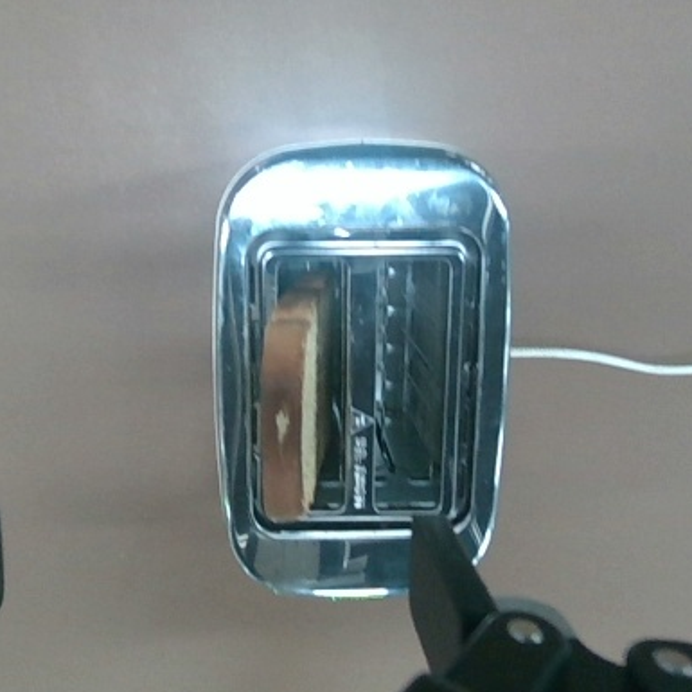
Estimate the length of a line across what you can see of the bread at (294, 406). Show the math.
Real size ~ 11.7 cm
Endpoints: (291, 520), (298, 285)
Apparent size = sqrt((298 - 291)**2 + (520 - 285)**2) = 235 px
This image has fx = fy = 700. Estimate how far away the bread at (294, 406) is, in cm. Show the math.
Distance = focal length * real size / apparent size = 700 * 11.7 / 235 = 34.9 cm
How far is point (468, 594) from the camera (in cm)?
11.6
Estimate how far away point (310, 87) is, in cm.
51.7
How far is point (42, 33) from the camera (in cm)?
51.5
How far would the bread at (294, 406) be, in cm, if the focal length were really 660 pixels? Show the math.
Distance = focal length * real size / apparent size = 660 * 11.7 / 235 = 32.9 cm
